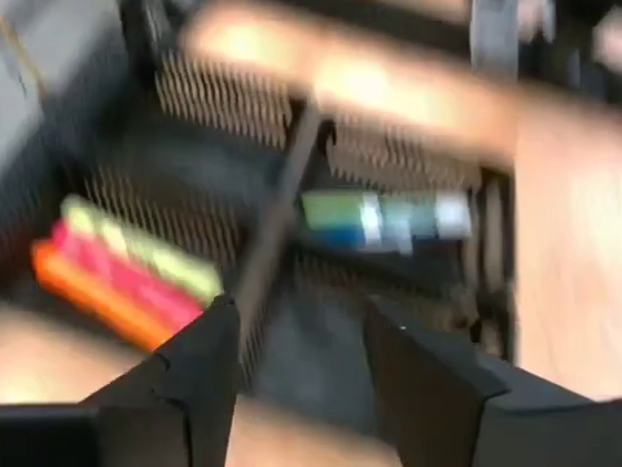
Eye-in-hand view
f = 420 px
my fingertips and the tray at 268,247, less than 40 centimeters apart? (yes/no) Yes
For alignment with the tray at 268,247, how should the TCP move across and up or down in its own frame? Left: 0.5 centimeters, then down: 3.7 centimeters
